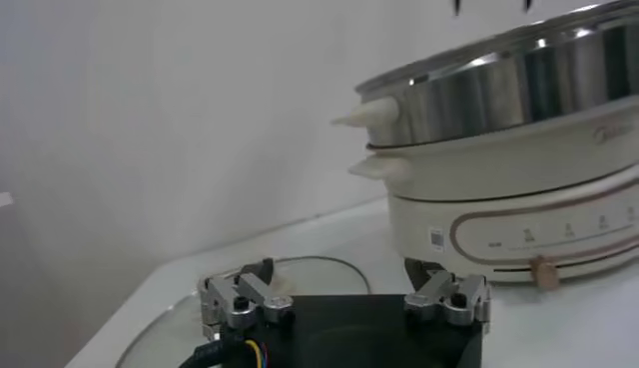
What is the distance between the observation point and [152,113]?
637mm

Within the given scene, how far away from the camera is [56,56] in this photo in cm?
59.6

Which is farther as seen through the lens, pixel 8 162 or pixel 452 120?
pixel 8 162

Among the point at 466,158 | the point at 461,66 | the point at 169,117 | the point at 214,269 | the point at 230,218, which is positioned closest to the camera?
the point at 461,66

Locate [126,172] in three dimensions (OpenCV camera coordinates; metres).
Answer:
(-0.392, -0.029, 0.650)

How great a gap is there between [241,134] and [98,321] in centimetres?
50.8

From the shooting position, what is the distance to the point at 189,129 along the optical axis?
65.2 cm

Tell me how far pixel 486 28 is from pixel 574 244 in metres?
0.585

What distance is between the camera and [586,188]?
25.9 cm

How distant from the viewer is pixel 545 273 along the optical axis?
0.268 metres

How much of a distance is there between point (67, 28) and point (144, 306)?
515 mm

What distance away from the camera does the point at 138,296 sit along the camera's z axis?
55.1 cm

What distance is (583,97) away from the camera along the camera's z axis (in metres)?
0.242

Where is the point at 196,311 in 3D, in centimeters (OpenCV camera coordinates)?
(-16.8, 16.5, 43.4)

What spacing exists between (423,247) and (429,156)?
0.327ft

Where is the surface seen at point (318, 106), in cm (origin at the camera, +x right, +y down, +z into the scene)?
(-1.0, -16.5, 67.7)

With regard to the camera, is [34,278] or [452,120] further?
[34,278]

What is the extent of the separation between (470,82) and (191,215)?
0.596m

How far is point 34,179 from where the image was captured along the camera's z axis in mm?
628

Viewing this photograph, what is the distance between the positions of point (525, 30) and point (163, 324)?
1.637 ft

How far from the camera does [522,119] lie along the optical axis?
0.828 feet

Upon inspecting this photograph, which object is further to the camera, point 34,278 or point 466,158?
point 34,278

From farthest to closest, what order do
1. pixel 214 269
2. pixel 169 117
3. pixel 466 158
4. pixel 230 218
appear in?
1. pixel 230 218
2. pixel 169 117
3. pixel 214 269
4. pixel 466 158
